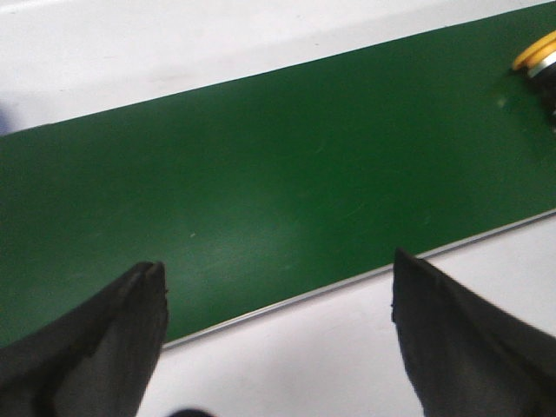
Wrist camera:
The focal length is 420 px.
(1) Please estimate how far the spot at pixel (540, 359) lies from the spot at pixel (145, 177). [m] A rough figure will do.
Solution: That's roughly 0.24 metres.
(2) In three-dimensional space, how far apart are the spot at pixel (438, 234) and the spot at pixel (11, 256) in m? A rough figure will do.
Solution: Looks like 0.25 metres.
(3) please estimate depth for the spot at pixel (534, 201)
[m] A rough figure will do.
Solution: I'd say 0.28 metres.
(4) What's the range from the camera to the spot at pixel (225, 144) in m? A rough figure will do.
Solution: About 0.28 metres from the camera.
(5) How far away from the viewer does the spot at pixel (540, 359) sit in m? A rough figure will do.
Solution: That's 0.07 metres.
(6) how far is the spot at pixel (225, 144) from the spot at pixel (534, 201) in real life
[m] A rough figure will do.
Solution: The distance is about 0.20 metres.
